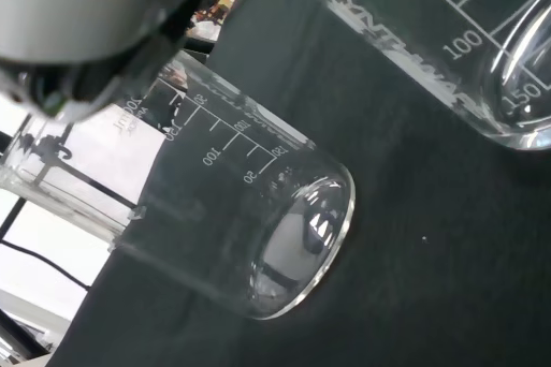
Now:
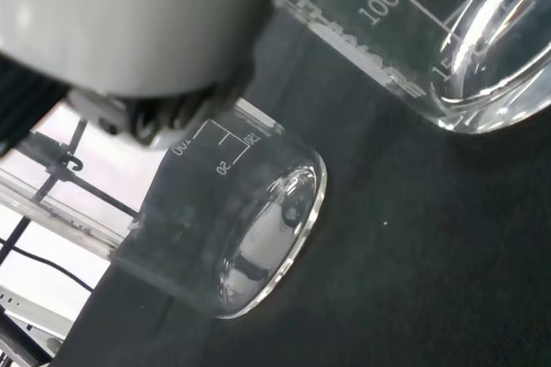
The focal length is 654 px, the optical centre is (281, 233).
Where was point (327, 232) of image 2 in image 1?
[361, 241]
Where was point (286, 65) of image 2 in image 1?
[291, 68]
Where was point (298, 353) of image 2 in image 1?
[345, 356]
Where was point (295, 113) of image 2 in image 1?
[310, 118]
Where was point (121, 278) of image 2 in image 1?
[126, 270]
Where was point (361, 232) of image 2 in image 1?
[400, 243]
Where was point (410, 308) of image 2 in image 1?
[461, 319]
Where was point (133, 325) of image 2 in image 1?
[148, 321]
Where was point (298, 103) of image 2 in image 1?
[311, 108]
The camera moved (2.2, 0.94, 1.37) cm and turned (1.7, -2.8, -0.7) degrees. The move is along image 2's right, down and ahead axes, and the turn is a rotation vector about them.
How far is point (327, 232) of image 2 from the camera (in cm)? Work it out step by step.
Match in image 1: (361, 241)
Lens distortion: small
Corrected for the turn = (361, 241) rotated by (-1.7, 2.8, 0.7) degrees = (394, 262)
Parallax in x = 394 - 327 = 67 px
Pixels from centre = 394 - 281 = 113 px
Depth = (focal length * move right - pixels from centre * move ahead) / parallax = (654 * 2.2 - 113 * 1.37) / 67 = (1438.8 - 154.81) / 67 = 1283.99 / 67 = 19.2 cm
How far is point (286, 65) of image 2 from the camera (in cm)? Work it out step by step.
Match in image 1: (291, 68)
Lens distortion: small
Corrected for the turn = (291, 68) rotated by (-1.7, 2.8, 0.7) degrees = (325, 89)
Parallax in x = 325 - 286 = 39 px
Pixels from centre = 325 - 281 = 44 px
Depth = (focal length * move right - pixels from centre * move ahead) / parallax = (654 * 2.2 - 44 * 1.37) / 39 = (1438.8 - 60.28) / 39 = 1378.52 / 39 = 35.3 cm
